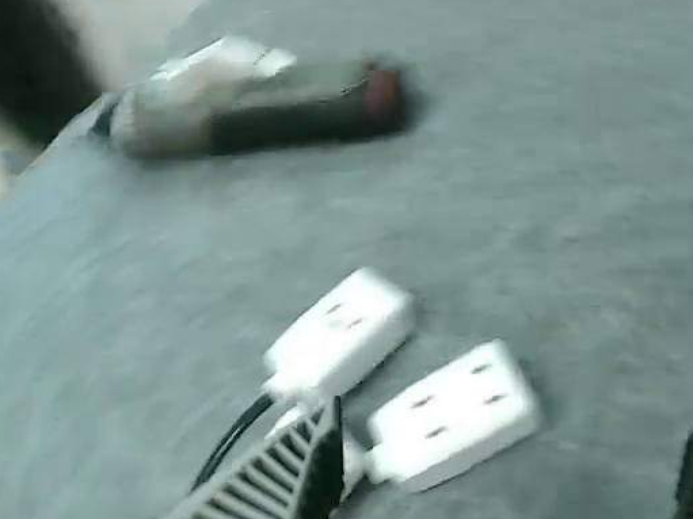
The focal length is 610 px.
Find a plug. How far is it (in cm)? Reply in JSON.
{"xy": [467, 411], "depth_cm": 20.0}
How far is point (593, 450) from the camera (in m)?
0.202
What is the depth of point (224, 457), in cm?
23.9
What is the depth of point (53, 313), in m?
0.309
